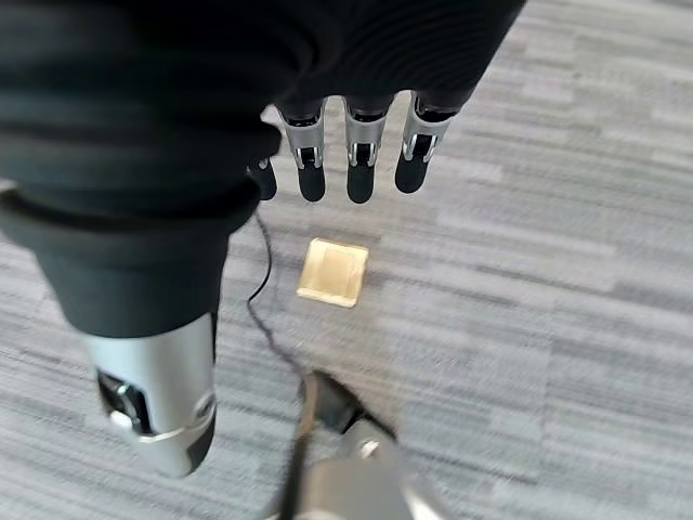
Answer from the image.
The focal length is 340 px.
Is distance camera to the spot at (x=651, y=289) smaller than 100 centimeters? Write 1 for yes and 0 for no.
1
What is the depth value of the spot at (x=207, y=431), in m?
0.075 meters.
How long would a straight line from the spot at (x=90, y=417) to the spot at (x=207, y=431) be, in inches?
29.4 inches.
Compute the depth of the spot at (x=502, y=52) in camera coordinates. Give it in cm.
79.2 centimeters.
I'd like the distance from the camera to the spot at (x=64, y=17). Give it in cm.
3.4 centimeters.
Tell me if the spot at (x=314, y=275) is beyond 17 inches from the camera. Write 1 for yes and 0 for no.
1
